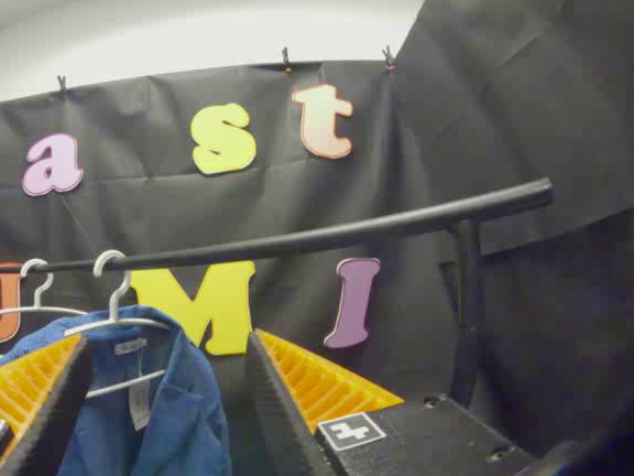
What distance is the rail @ (x=301, y=240) from the camera at?
=> around 10.1 inches
